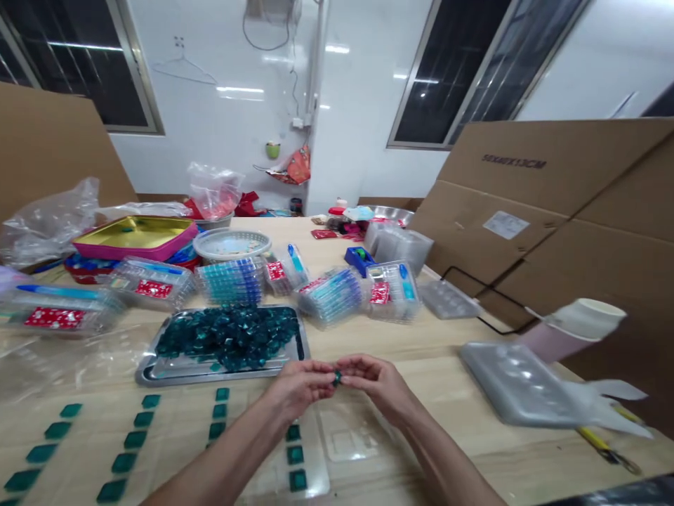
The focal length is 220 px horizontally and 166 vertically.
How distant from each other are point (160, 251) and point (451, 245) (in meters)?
0.862

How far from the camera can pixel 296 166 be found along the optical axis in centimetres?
160.7

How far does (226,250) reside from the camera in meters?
0.650

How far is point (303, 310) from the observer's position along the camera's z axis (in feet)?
1.744

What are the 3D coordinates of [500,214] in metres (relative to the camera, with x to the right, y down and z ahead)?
(0.399, -0.126, 0.637)

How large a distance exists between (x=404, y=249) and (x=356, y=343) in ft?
1.247

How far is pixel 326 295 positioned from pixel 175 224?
0.649 metres

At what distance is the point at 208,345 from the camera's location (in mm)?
387

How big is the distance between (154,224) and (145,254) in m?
0.260

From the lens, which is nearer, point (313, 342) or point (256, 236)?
point (313, 342)

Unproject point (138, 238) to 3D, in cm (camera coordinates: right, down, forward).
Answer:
(-71.5, -7.0, 67.4)

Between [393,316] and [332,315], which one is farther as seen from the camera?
[393,316]

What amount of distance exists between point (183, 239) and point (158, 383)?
46.6 centimetres

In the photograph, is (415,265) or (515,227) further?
(415,265)

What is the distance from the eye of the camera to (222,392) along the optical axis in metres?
0.333

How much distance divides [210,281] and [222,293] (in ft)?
0.164

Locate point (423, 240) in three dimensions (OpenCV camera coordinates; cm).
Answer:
(24.7, -4.8, 70.7)

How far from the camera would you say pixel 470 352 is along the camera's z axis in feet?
1.669

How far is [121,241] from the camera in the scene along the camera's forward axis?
0.649m

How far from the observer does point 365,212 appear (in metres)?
0.975

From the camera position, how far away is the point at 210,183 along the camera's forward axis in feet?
2.578
